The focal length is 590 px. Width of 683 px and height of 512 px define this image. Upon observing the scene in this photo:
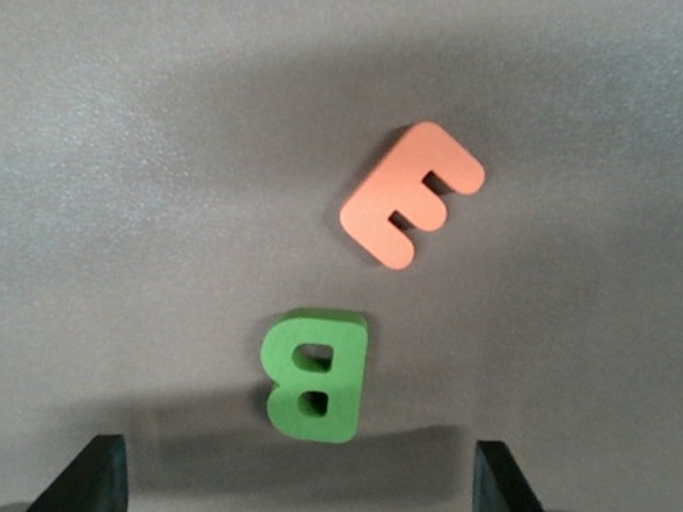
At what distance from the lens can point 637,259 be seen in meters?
0.15

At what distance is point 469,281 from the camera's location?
0.15 m

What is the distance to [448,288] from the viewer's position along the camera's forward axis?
0.494 feet

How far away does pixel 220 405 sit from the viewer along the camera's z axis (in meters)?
0.16

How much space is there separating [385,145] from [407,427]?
2.90 inches

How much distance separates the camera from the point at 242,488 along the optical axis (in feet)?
0.53

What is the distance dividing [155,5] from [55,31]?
24mm

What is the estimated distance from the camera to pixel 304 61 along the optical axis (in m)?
0.14

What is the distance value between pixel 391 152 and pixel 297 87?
1.08 inches

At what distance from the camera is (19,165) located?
14.3 centimetres

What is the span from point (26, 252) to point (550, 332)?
5.30 inches

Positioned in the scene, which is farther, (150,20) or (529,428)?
(529,428)

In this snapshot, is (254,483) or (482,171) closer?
(482,171)

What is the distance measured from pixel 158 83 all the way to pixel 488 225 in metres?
0.09

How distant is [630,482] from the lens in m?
0.16

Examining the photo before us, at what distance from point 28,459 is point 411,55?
0.14m

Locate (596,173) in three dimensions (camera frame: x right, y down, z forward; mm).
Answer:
(63, -20, 146)

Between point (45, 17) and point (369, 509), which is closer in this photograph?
point (45, 17)

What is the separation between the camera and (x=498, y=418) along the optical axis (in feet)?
0.52

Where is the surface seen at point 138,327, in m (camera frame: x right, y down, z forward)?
(-0.052, 0.018, 0.151)

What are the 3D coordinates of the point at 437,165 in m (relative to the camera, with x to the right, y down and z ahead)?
(0.023, -0.021, 0.139)
